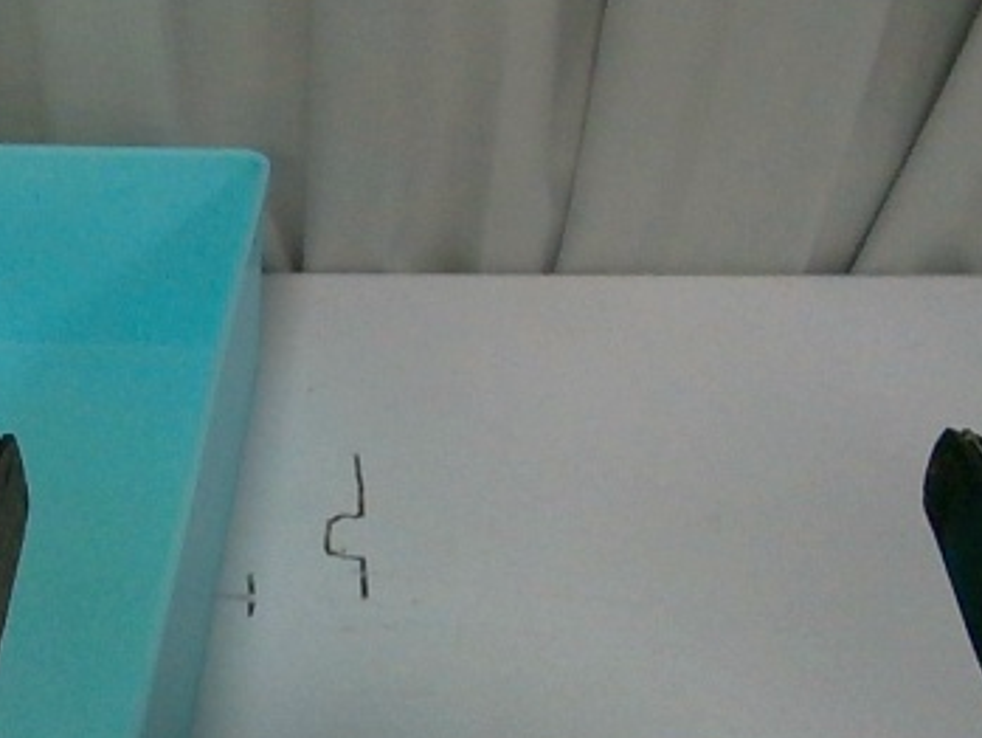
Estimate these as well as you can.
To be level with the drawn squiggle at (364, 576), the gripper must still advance 8.3in.
